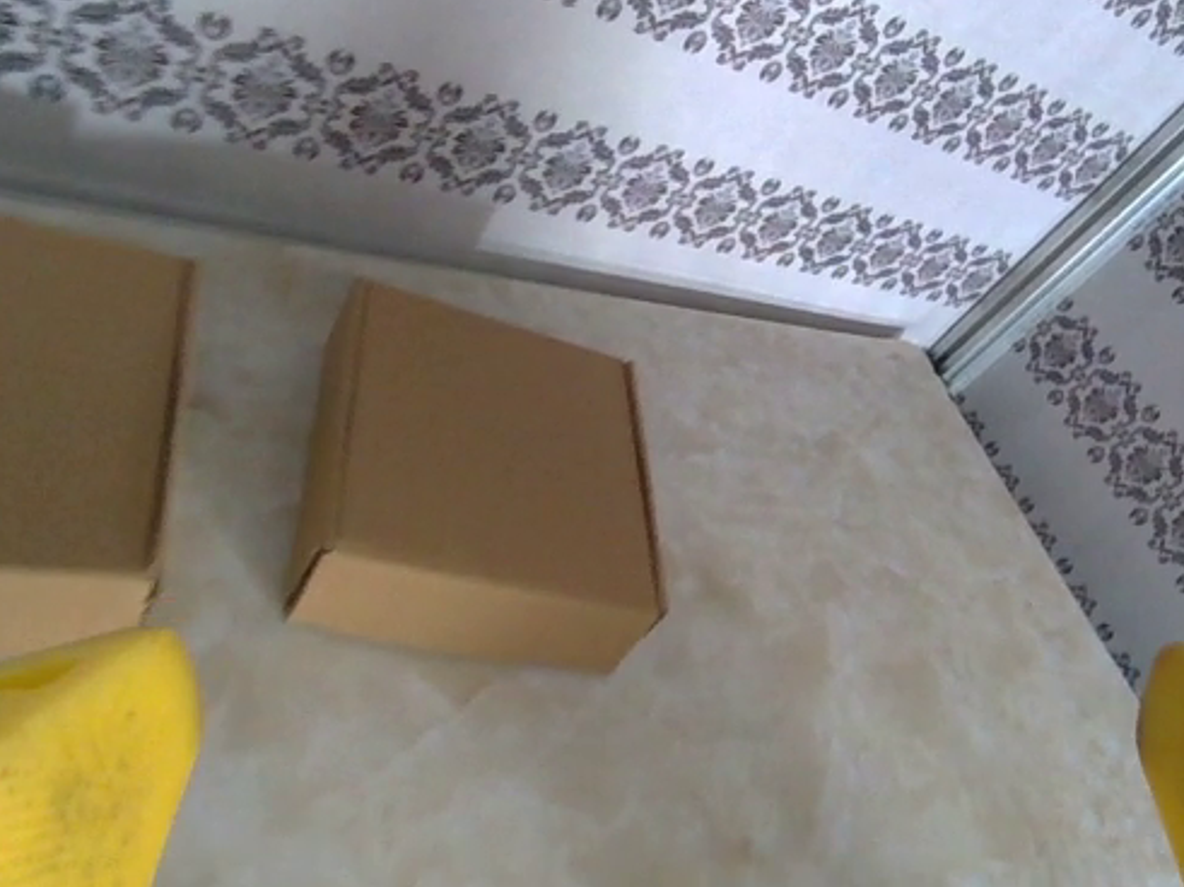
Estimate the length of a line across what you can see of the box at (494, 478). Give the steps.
Actual size ≈ 16.1 cm
Edge pixels: (465, 653), (520, 328)
Size in pixels = √((520 - 465)² + (653 - 328)²) = 330 px
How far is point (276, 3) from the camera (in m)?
0.442
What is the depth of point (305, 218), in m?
0.538
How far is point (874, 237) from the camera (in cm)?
73.4
